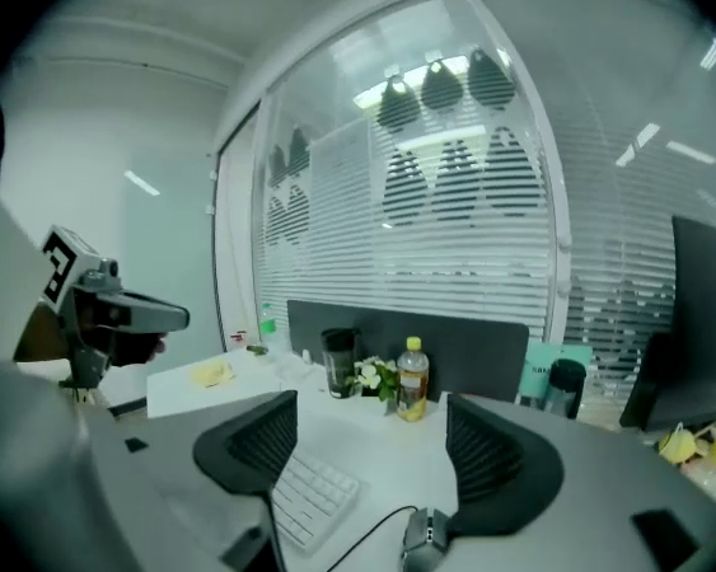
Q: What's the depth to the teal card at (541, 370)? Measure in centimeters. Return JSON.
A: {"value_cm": 28.0}
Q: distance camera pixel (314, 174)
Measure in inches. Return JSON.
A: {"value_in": 29.3}
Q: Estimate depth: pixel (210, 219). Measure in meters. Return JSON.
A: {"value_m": 1.444}
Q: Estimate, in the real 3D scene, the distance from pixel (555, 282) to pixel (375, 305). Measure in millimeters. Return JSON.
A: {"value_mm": 475}
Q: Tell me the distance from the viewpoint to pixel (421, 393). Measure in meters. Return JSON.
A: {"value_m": 0.376}
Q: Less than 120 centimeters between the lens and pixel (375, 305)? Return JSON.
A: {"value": true}
